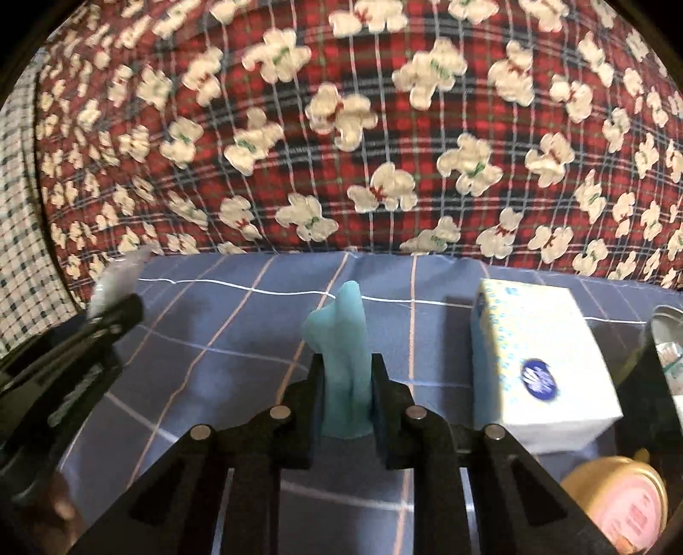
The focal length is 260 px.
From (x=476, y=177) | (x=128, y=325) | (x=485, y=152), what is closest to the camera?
(x=128, y=325)

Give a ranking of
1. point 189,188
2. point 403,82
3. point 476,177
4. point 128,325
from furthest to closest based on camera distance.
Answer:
point 189,188, point 476,177, point 403,82, point 128,325

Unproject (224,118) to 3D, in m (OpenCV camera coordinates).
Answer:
(-0.139, -0.203, 0.230)

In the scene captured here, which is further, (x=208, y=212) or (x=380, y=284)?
(x=208, y=212)

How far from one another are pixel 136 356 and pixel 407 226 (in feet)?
1.107

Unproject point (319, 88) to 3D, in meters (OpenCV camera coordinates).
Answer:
(-0.025, -0.207, 0.203)

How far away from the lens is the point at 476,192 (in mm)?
256

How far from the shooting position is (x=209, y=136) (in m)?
0.245

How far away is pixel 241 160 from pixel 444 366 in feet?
0.992

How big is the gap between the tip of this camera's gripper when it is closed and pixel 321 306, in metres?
0.128

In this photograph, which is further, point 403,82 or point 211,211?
point 211,211

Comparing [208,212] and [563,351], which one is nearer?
[563,351]

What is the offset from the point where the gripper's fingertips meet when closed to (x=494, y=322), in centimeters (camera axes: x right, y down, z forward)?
(9.7, -1.8, 2.2)

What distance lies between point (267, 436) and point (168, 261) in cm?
43.0

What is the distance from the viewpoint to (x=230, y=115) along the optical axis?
22.7cm

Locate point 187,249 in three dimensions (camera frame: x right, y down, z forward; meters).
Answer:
(-0.277, -0.079, 0.399)

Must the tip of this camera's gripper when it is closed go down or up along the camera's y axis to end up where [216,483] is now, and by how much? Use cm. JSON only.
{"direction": "down", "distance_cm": 1.7}

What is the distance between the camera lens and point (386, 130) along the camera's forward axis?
8.97 inches

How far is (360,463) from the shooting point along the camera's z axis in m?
0.132

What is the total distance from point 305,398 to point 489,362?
115 millimetres

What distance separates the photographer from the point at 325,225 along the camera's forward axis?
0.314 meters

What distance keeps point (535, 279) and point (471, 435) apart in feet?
0.985

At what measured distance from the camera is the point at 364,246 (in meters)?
0.329

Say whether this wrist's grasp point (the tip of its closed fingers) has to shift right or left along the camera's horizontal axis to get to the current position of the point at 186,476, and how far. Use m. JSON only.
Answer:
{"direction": "left", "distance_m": 0.041}

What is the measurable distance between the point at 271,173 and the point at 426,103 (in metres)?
0.187

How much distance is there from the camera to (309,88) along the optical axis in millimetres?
204

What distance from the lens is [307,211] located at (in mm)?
303
